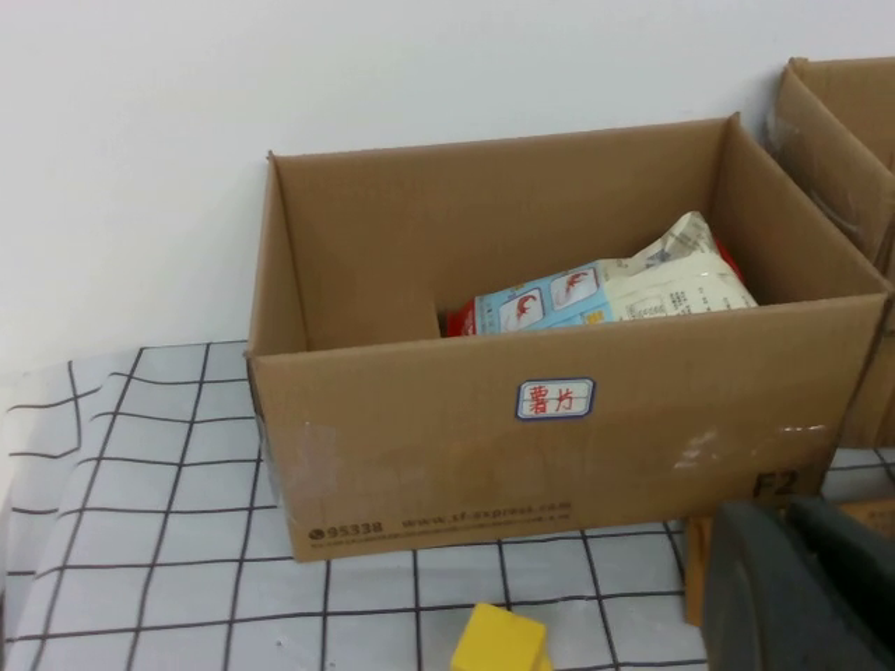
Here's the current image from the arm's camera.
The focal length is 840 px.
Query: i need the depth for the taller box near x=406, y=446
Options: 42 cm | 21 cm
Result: 42 cm
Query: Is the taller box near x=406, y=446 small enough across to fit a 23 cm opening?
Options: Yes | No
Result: No
